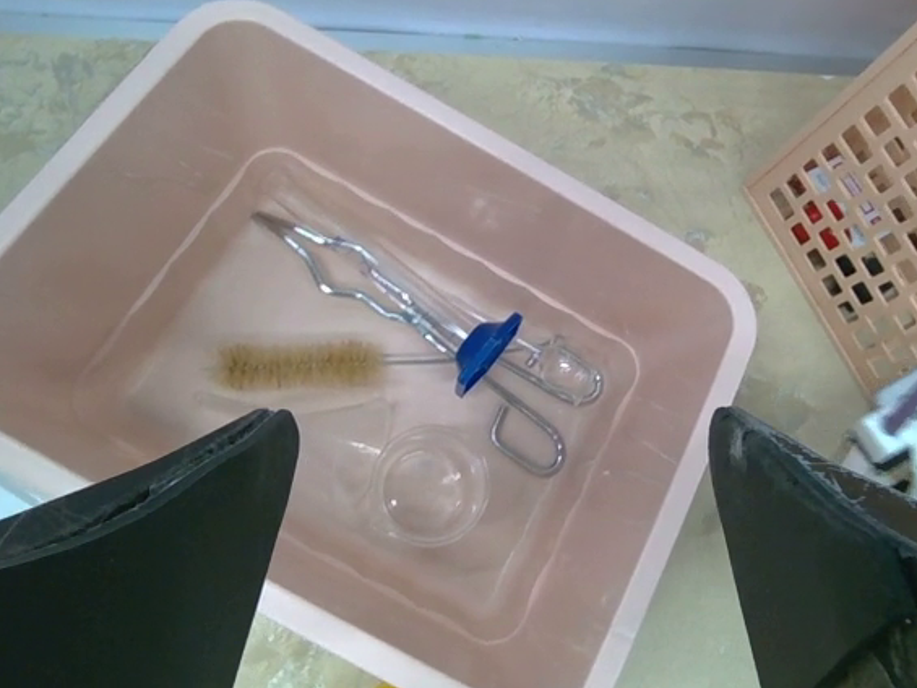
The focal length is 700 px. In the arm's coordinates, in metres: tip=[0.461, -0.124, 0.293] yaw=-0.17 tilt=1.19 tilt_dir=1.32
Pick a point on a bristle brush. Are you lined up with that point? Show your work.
Bristle brush: pixel (301, 362)
Where the gripper would land if it went straight down: (420, 509)
Offset right in the image ≈ -0.074 m
Offset up in the image ≈ 0.080 m
Image right, in the arm's axes = (cos(yaw), sin(yaw)) = (cos(-0.17), sin(-0.17)) = (0.986, -0.169)
Image up, in the arm's axes = (-sin(yaw), cos(yaw)) = (0.169, 0.986)
Move = offset right * image right + offset up * image up = -0.074 * (0.986, -0.169) + 0.080 * (0.169, 0.986) = (-0.059, 0.091) m
Target = tip + move = (0.461, -0.124) + (-0.059, 0.091) = (0.402, -0.033) m
Distance to move = sqrt((-0.059)^2 + 0.091^2) = 0.108 m
Lined up (within 0.02 m)? 0.108 >= 0.02, so no
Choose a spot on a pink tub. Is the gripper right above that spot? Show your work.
Pink tub: pixel (325, 49)
Where the gripper would land if it went straight down: (420, 509)
Offset right in the image ≈ -0.064 m
Offset up in the image ≈ 0.188 m
Image right, in the arm's axes = (cos(yaw), sin(yaw)) = (cos(-0.17), sin(-0.17)) = (0.986, -0.169)
Image up, in the arm's axes = (-sin(yaw), cos(yaw)) = (0.169, 0.986)
Move = offset right * image right + offset up * image up = -0.064 * (0.986, -0.169) + 0.188 * (0.169, 0.986) = (-0.031, 0.196) m
Target = tip + move = (0.461, -0.124) + (-0.031, 0.196) = (0.430, 0.072) m
Distance to move = sqrt((-0.031)^2 + 0.196^2) = 0.198 m
Lined up (within 0.02 m)? 0.198 >= 0.02, so no
